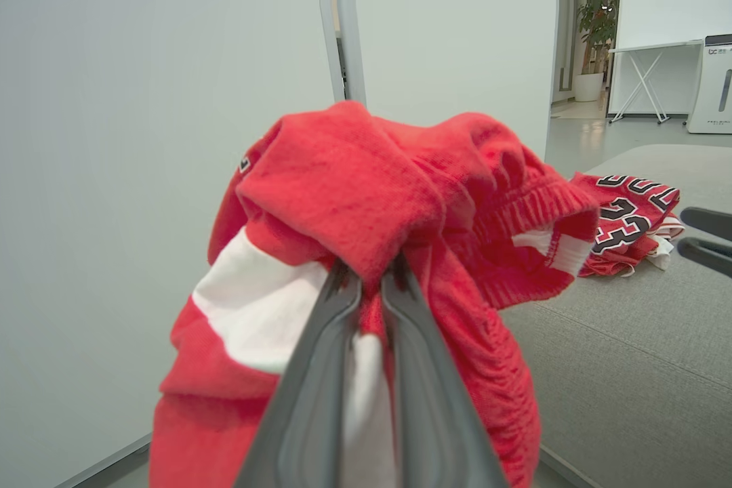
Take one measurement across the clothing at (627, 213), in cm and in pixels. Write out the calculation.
True span ≈ 13.1 cm
Endpoints: (624, 175), (633, 272)
Span in the image = √((633 - 624)² + (272 - 175)²) = 97 px
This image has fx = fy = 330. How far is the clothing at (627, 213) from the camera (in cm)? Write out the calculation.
Distance from the camera = focal length × true span / span in the image = 330 × 13.1 / 97 = 44.6 cm
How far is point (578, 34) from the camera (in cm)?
400.5
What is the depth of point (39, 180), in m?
0.45
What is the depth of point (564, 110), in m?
4.18
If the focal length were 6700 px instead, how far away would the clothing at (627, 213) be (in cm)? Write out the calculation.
Distance from the camera = focal length × true span / span in the image = 6700 × 13.1 / 97 = 904.8 cm
